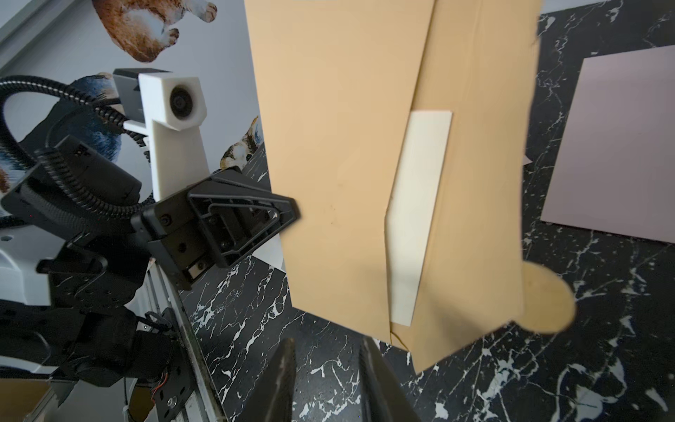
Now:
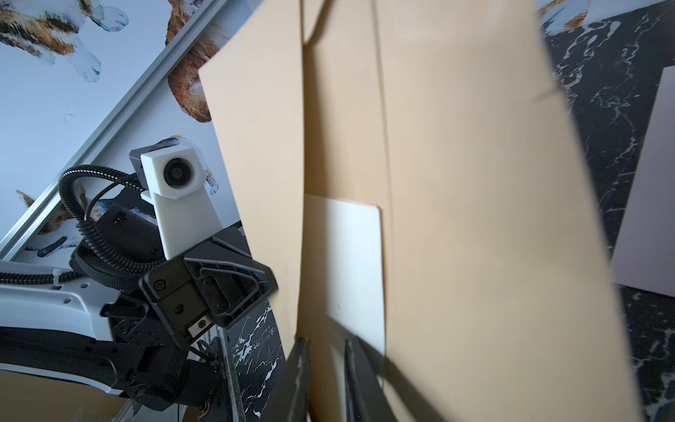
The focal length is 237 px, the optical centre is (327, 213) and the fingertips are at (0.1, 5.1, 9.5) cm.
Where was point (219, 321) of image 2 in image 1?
[222, 261]
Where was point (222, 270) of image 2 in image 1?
[236, 205]
